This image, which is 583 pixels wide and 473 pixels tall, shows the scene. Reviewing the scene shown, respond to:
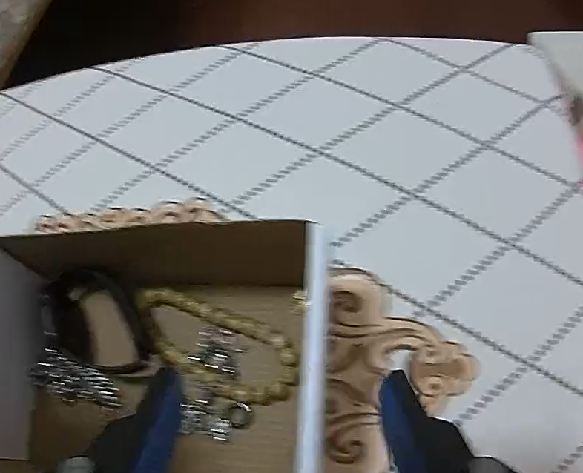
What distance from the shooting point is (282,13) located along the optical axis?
993 millimetres

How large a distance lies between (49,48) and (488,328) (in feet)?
4.286

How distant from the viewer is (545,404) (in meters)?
0.194

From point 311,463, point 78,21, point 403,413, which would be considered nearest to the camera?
point 403,413

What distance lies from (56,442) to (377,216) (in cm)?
22.3

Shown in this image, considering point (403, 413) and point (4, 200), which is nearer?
point (403, 413)

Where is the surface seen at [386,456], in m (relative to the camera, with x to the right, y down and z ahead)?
(0.046, 0.104, 0.197)

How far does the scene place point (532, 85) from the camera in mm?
277

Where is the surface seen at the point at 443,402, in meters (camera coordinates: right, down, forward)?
(0.075, 0.080, 0.203)

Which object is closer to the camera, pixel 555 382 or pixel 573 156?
pixel 555 382

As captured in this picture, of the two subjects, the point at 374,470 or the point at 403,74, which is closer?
the point at 374,470

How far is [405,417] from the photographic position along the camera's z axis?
0.305 feet

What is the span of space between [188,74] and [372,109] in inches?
5.43

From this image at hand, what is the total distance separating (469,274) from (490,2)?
1.017 meters

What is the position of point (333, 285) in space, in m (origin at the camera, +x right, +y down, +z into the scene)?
(0.022, 0.025, 0.237)

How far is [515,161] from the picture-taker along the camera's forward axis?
25.3 cm

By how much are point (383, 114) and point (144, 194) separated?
0.522ft

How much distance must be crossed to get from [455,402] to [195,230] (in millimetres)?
146

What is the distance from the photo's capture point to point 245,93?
0.990 feet

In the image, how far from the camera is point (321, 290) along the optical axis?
0.541ft

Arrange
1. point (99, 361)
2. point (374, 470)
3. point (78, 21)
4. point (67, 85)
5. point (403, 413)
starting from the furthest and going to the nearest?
point (78, 21) > point (67, 85) > point (99, 361) > point (374, 470) > point (403, 413)

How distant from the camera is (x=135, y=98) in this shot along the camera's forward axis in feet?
1.041

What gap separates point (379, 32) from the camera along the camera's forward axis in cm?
93.0
